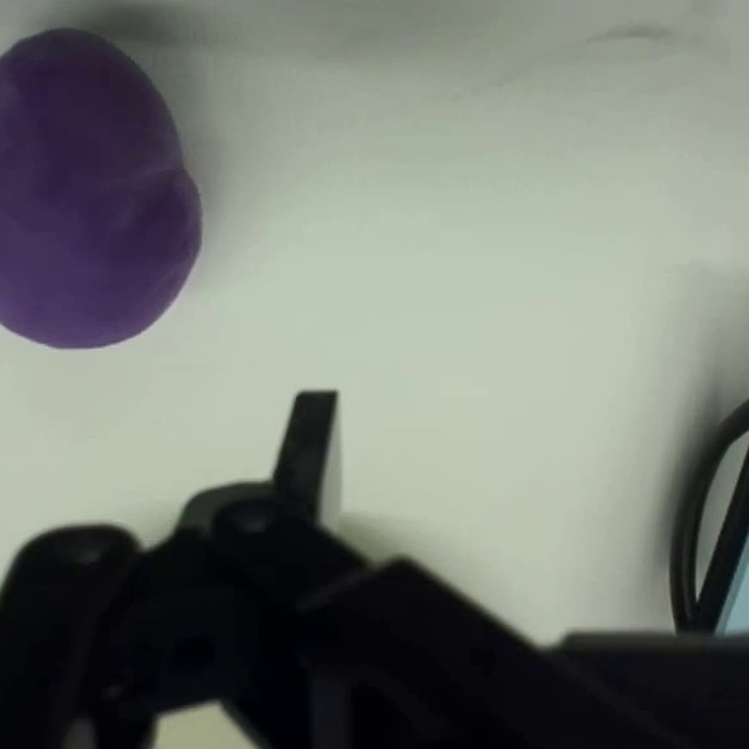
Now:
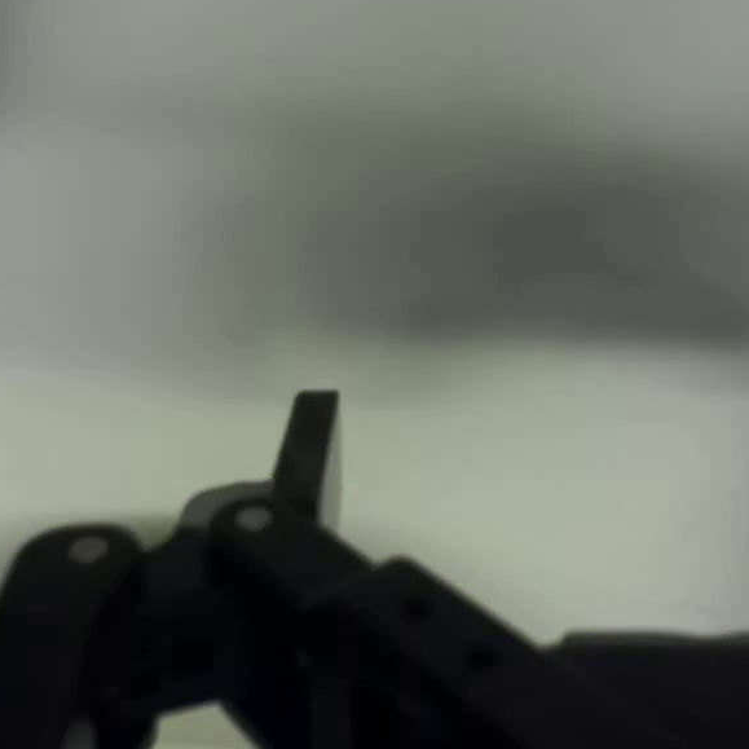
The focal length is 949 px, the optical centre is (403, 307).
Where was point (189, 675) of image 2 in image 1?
on the gripper
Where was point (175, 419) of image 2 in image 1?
hidden
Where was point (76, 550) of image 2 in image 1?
on the gripper
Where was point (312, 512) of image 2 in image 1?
on the gripper
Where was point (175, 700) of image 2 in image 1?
on the gripper
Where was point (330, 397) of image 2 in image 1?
on the gripper
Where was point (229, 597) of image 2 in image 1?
on the gripper
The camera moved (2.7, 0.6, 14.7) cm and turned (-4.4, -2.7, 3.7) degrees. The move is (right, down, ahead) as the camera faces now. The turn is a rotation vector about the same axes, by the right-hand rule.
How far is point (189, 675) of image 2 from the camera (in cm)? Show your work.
In image 1: it moves with the camera, so can't triangulate
Depth by eye ≈ 11.6 cm
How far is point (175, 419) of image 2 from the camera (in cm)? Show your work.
In image 1: hidden, so can't triangulate
Depth by eye ≈ 18.6 cm
